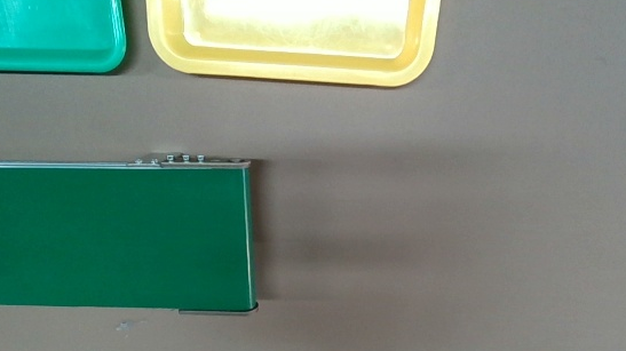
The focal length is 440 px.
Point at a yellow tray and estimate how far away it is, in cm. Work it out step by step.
Pixel: (356, 24)
Endpoints: (149, 25), (436, 25)
Apparent span = 436 - 149 = 287 px
Physical span ≈ 26.5 cm
Depth = focal length * physical span / apparent span = 440 * 26.5 / 287 = 40.6 cm
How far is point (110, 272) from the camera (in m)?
0.45
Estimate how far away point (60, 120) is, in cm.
46.8
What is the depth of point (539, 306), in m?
0.53
